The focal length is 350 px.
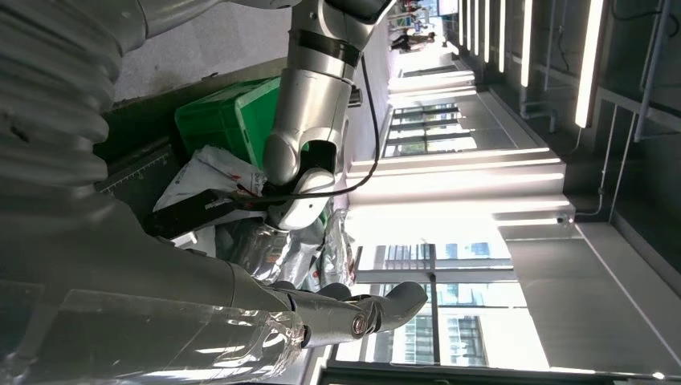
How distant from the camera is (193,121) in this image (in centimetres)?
54.6

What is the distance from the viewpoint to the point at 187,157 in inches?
22.16

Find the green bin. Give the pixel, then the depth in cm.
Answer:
(228, 116), 53.8 cm

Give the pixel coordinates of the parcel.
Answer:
[209, 172]

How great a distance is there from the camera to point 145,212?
0.45 metres
